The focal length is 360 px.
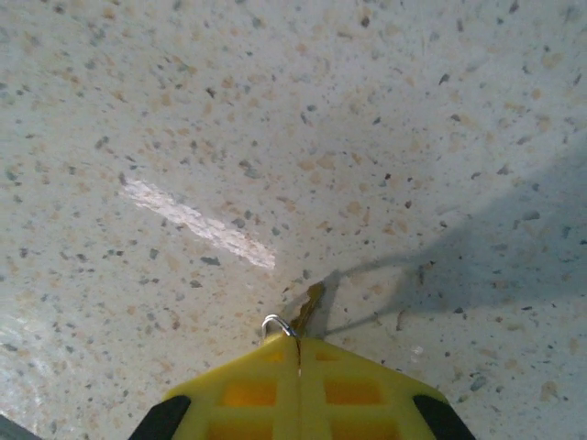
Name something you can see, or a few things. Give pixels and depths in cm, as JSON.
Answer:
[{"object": "key", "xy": [308, 302], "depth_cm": 9.9}, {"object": "counter", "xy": [183, 110], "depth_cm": 9.4}]

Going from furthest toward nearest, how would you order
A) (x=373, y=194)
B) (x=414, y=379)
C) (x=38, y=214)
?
1. (x=38, y=214)
2. (x=373, y=194)
3. (x=414, y=379)

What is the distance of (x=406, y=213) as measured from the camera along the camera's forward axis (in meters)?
0.088

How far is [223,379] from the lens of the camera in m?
0.070

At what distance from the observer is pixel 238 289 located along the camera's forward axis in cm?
10.2

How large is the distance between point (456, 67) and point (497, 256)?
45 millimetres

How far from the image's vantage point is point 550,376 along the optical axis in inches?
3.56

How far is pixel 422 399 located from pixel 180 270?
0.072 meters

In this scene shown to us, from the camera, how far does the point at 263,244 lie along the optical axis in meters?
0.098

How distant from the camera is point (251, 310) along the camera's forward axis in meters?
0.103

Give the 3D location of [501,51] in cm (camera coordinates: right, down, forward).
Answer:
(4.5, -3.7, 7.7)

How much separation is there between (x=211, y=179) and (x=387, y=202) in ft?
0.152

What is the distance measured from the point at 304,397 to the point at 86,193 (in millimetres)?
86

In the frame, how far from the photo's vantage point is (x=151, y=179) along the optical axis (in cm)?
10.0

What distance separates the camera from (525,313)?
0.088m

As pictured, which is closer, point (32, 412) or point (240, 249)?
point (240, 249)

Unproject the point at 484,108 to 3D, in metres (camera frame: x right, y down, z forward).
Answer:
(0.043, -0.026, 0.080)

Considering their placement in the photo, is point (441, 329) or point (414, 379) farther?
point (441, 329)
